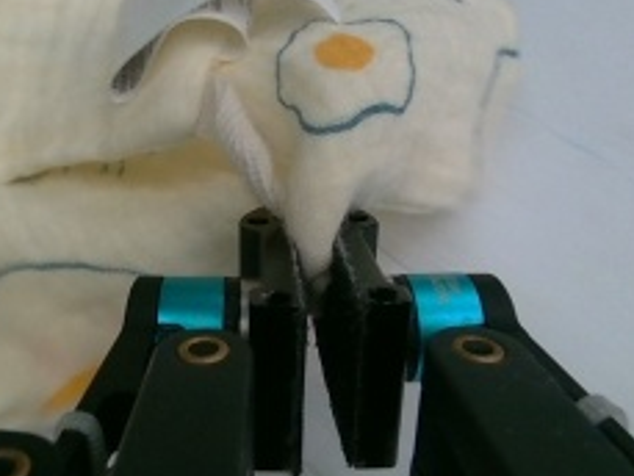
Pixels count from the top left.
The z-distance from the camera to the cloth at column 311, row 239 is 0.10 m.
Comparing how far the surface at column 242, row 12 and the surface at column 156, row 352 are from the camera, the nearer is the surface at column 156, row 352.
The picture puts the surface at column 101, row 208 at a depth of 0.12 m.
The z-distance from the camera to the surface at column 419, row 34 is 0.12 m.
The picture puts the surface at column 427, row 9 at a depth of 0.12 m.
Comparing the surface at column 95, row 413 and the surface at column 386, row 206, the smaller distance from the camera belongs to the surface at column 95, row 413.
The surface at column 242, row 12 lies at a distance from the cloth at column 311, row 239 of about 0.05 m.
